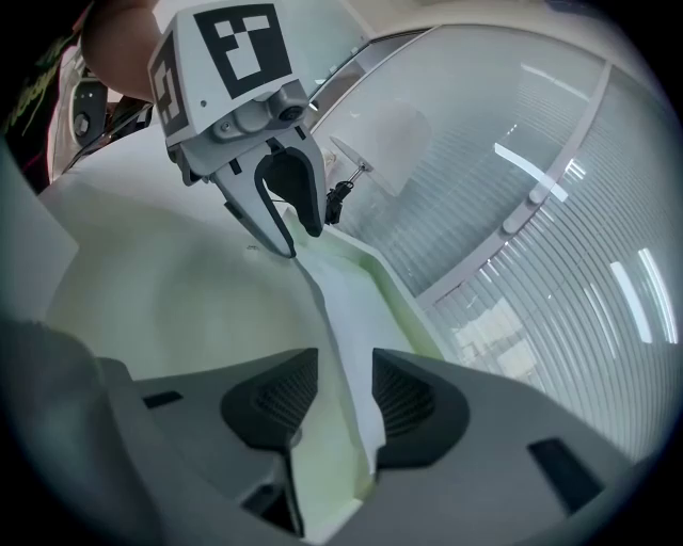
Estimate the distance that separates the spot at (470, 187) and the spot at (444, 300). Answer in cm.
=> Somewhere around 26.6 cm.
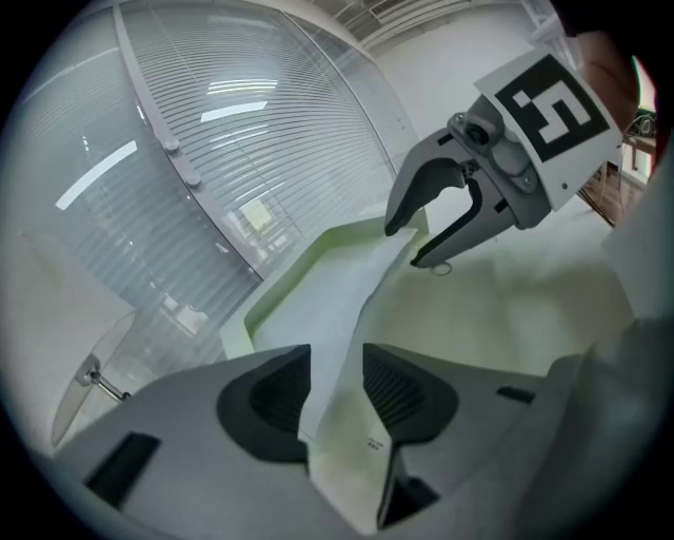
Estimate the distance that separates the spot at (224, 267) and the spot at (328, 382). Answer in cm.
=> Somewhere around 28.2 cm.
